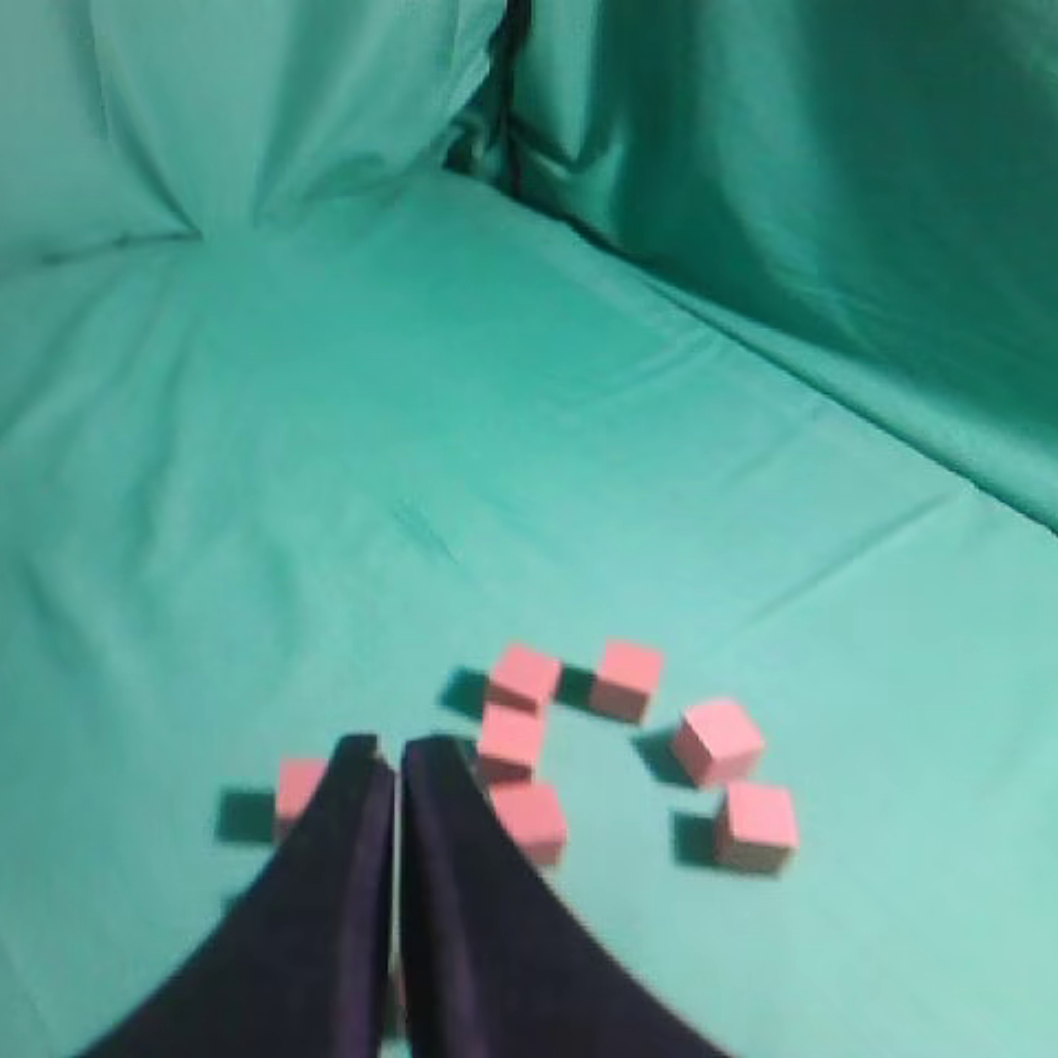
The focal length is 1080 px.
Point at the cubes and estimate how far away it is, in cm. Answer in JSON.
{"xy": [715, 739], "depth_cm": 53.8}
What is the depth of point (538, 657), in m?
0.565
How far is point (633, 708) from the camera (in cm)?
56.6
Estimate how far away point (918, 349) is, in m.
0.805
